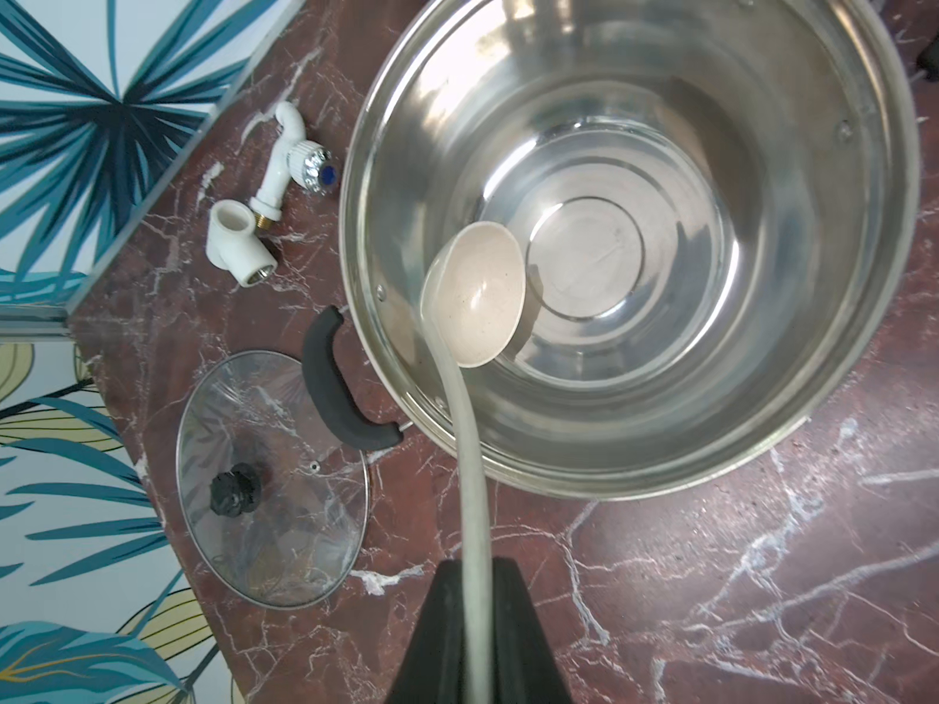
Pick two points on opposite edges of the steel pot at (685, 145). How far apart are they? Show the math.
Physical span ≈ 25.6 cm
Opposite edges: (340, 249), (908, 249)
Span in the image = 908 - 340 = 568 px
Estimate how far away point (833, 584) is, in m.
0.26
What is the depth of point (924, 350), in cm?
24.3
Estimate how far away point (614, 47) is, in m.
0.23
